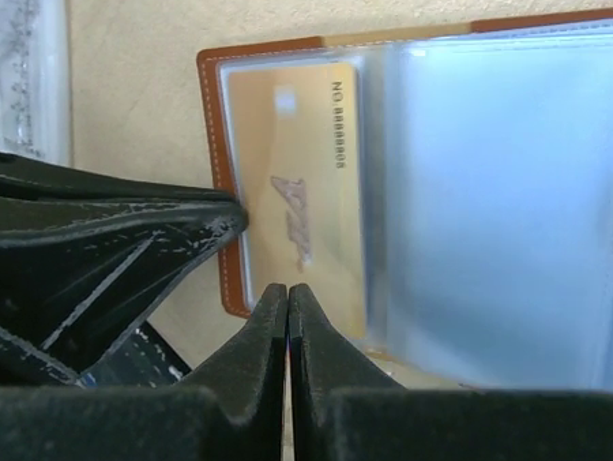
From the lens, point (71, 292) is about 16.6 centimetres away.
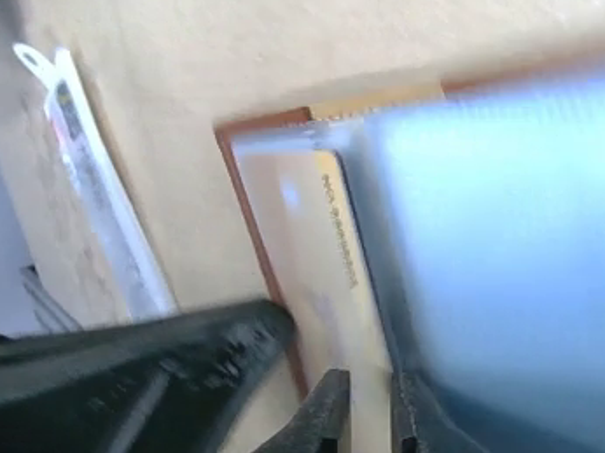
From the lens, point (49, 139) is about 41.5 centimetres away.
